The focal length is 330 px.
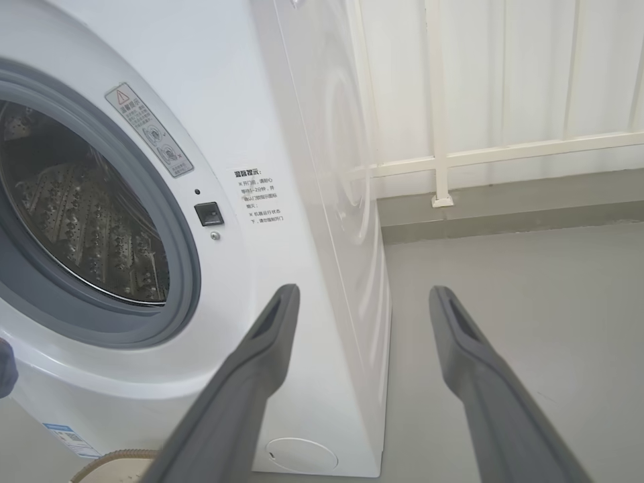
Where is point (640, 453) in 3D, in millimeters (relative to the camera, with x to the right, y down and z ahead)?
(470, 313, 404)

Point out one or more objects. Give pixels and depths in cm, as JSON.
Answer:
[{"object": "floor", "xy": [420, 308], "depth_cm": 82.4}, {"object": "white railing", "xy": [529, 149], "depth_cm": 104.4}]

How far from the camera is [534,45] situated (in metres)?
0.943

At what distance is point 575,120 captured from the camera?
3.242 feet

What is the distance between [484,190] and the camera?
3.973 feet

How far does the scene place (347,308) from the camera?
0.363 metres

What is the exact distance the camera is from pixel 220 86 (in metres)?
0.245

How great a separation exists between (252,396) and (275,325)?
0.067 ft

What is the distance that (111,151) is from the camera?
308 mm

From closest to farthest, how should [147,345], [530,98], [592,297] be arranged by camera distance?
[147,345] < [592,297] < [530,98]

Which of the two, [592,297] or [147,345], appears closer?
[147,345]

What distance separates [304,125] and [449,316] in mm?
241

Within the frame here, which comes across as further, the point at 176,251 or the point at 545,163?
the point at 545,163

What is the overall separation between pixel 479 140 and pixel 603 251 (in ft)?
1.710

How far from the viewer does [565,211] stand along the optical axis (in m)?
0.957

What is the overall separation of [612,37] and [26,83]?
4.261 feet

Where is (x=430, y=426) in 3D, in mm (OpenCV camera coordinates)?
(188, 326, 539)

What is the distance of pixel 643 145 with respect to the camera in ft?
3.392
